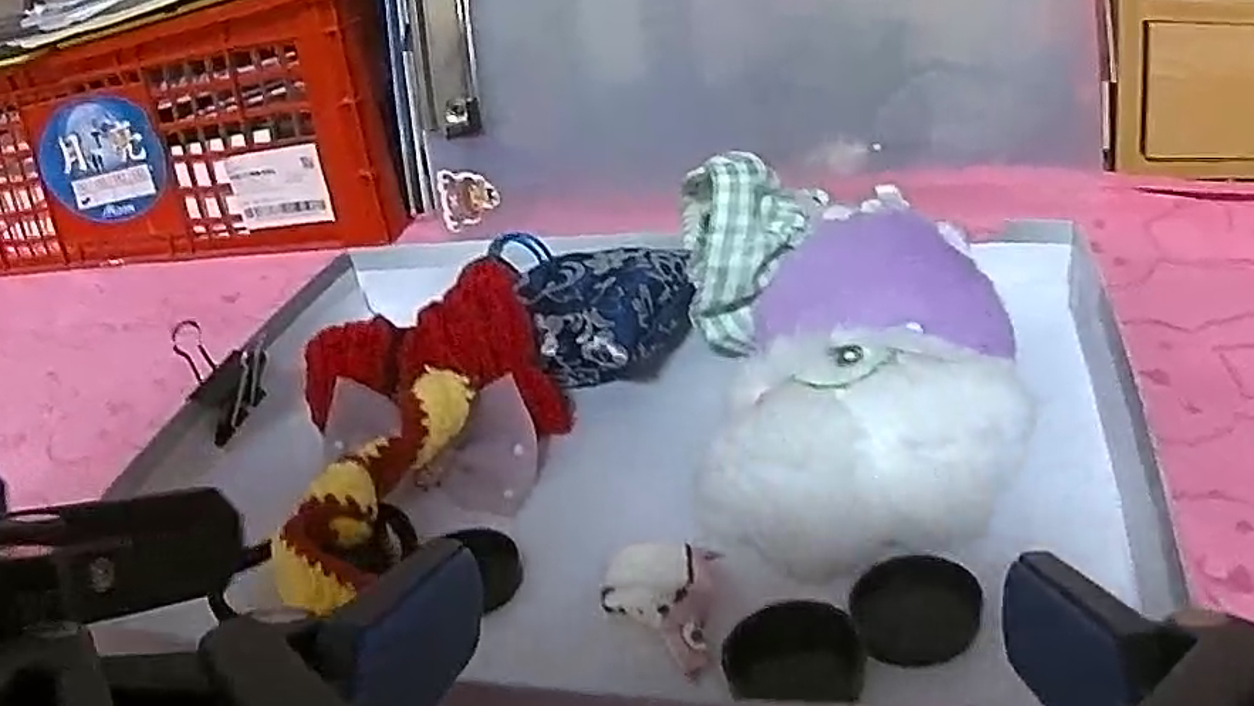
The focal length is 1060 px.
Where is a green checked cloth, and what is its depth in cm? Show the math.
Location: (737, 242)
Edges: (692, 316), (768, 165)
Apparent span = √((768 - 692)² + (316 - 165)²) = 169 px
Real span ≈ 5.5 cm
Distance = focal length · real span / apparent span = 1060 · 5.5 / 169 = 34.5 cm
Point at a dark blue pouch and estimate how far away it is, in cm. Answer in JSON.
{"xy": [617, 313], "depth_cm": 34.9}
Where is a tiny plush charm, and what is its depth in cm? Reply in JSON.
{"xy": [659, 590], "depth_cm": 25.2}
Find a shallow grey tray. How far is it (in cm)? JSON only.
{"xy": [1114, 384], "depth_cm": 30.7}
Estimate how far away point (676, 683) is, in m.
0.248
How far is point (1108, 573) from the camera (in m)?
0.264
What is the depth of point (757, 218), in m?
0.338
